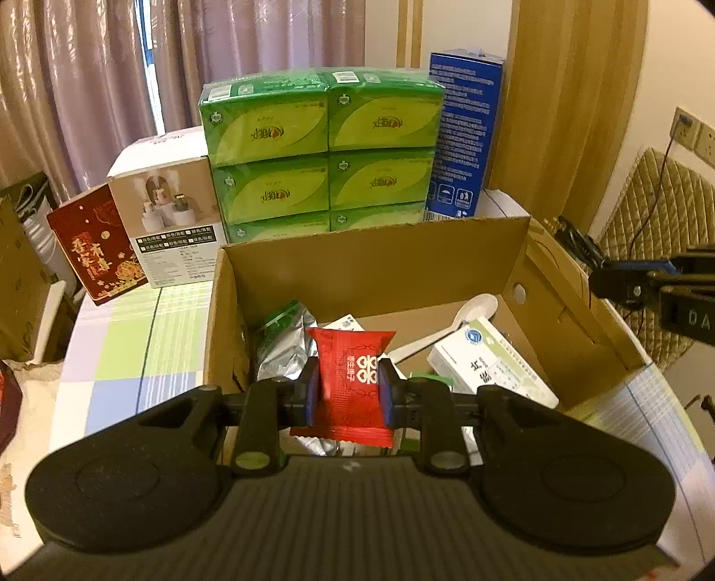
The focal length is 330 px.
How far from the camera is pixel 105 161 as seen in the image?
1.036 metres

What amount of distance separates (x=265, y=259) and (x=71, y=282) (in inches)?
55.16

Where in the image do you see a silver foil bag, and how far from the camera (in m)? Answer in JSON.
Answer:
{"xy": [282, 353], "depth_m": 0.303}

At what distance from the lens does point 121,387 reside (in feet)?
1.022

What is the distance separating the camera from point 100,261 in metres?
0.357

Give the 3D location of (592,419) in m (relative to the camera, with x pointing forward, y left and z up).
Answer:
(0.289, -0.282, -0.158)

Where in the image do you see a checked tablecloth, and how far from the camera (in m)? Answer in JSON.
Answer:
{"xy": [129, 348], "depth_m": 0.352}

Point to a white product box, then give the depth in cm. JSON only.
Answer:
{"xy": [165, 209], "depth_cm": 34.9}

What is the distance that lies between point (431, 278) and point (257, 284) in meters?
0.191

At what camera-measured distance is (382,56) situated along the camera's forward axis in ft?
2.961

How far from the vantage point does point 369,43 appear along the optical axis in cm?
97.9

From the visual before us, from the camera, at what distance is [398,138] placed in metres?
0.362

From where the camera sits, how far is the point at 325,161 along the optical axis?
364 mm

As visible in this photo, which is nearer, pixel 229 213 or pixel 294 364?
pixel 294 364

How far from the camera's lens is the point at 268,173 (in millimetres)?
358

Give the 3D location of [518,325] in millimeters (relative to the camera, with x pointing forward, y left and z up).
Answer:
(390, -215, -53)

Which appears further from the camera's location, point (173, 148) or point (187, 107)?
point (187, 107)

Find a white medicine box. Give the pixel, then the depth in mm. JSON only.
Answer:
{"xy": [492, 366], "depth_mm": 281}

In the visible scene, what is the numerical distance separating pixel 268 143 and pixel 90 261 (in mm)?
287

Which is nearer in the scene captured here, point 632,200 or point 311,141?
point 311,141

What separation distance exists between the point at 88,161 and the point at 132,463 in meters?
1.496

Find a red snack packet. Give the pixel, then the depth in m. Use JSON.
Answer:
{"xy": [350, 385], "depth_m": 0.142}

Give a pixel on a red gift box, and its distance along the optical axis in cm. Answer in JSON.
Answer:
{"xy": [98, 246], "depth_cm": 34.4}
